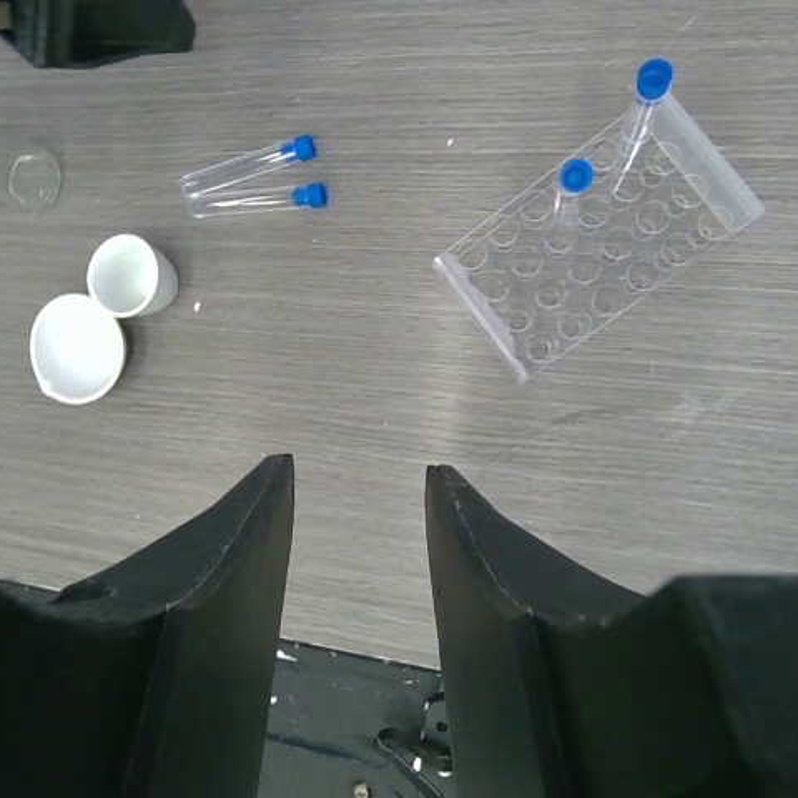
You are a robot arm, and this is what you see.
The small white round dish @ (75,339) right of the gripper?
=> No.
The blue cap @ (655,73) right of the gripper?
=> Yes.
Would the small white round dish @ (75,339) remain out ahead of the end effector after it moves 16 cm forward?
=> Yes.
